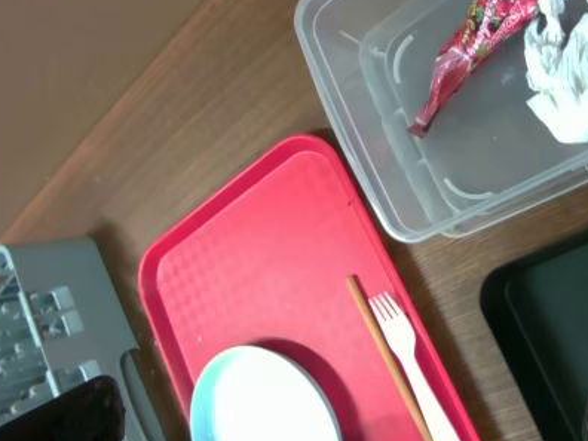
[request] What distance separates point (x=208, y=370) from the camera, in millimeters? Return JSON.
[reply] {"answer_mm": 505}
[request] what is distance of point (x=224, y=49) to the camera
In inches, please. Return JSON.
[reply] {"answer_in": 20}
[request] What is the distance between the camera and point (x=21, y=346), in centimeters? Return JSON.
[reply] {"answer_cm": 72}
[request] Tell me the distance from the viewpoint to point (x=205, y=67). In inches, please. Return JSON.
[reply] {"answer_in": 21}
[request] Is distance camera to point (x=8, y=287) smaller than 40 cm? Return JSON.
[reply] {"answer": false}
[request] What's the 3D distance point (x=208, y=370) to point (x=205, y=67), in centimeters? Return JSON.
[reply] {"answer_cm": 32}
